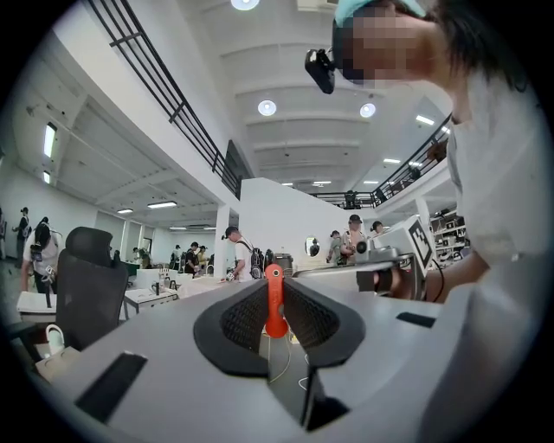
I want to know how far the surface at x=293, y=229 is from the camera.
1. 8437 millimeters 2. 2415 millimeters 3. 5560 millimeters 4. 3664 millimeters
4

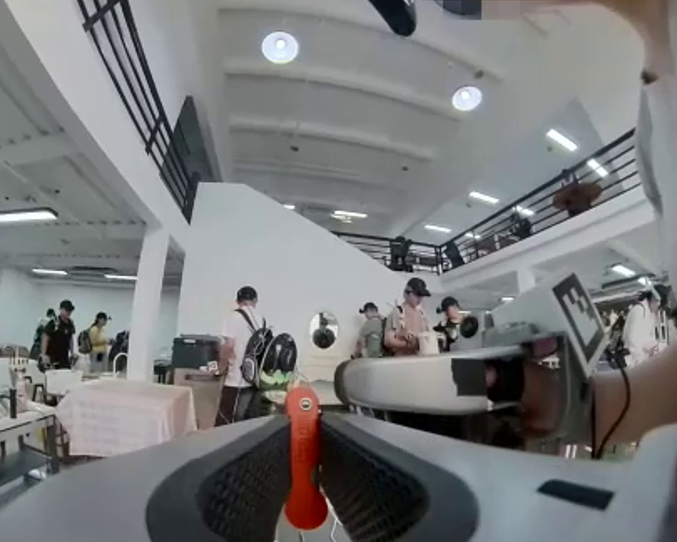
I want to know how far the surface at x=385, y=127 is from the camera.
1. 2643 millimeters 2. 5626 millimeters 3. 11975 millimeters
2

